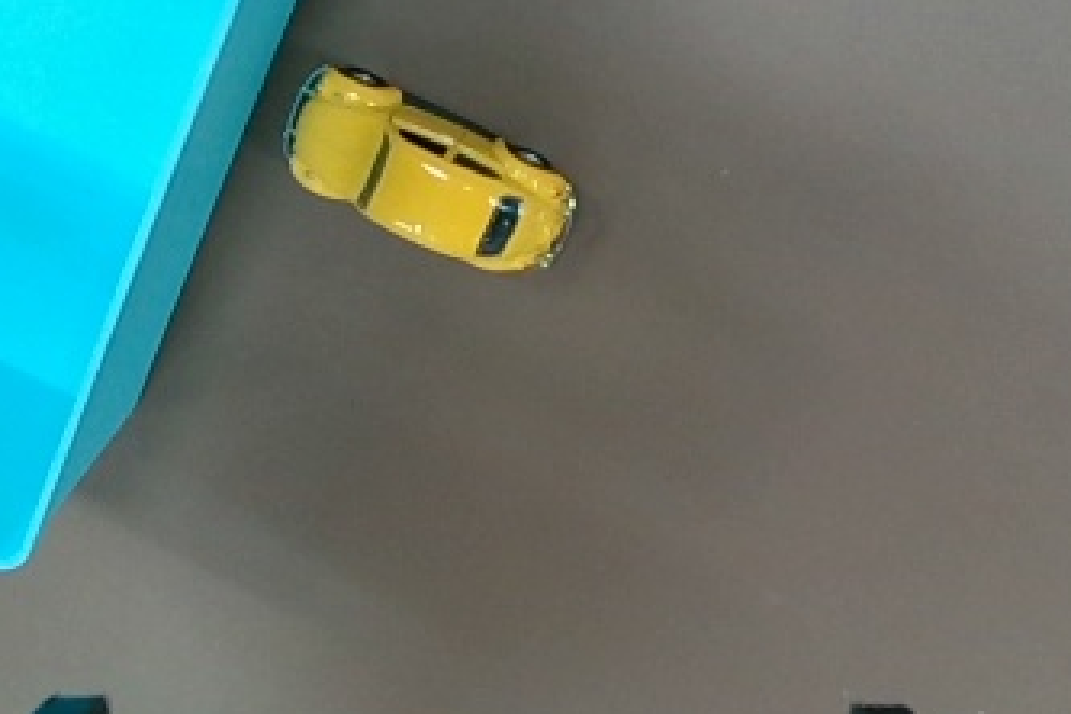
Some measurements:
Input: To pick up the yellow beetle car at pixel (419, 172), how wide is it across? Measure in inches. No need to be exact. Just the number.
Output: 2
